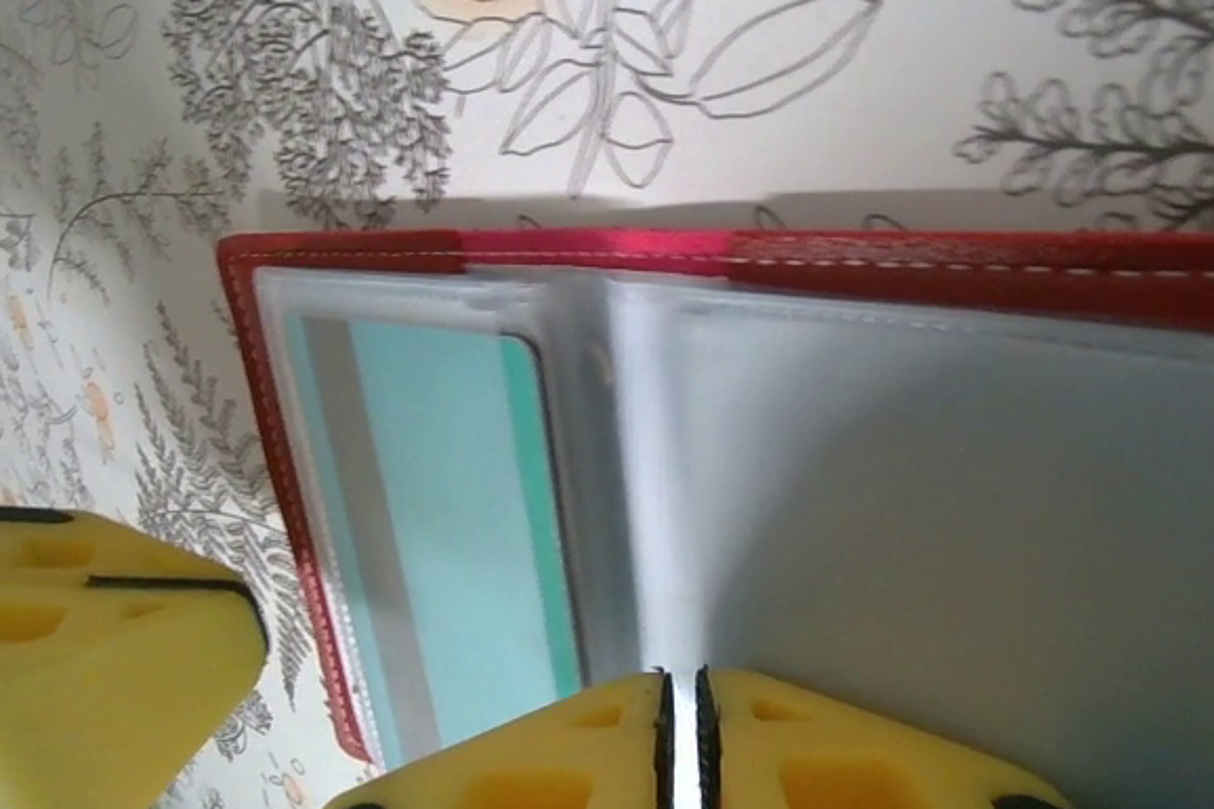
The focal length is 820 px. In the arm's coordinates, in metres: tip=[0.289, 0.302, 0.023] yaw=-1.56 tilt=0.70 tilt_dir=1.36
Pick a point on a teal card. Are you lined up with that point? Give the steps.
Teal card: at (425, 417)
Going straight down, the gripper lands at: (739, 663)
Gap right in the image ≈ -0.040 m
Gap up in the image ≈ 0.028 m
Image right, in the arm's axes = (cos(yaw), sin(yaw)) = (cos(-1.56), sin(-1.56)) = (0.011, -1.000)
Image up, in the arm's axes = (-sin(yaw), cos(yaw)) = (1.000, 0.011)
Move = gap right × image right + gap up × image up = -0.040 × (0.011, -1.000) + 0.028 × (1.000, 0.011) = (0.028, 0.040) m
Goal = tip + move = (0.289, 0.302) + (0.028, 0.040) = (0.317, 0.342) m
Distance to move = √(0.028² + 0.040²) = 0.049 m
Lined up (within 0.02 m)? 0.049 ≥ 0.02, so no
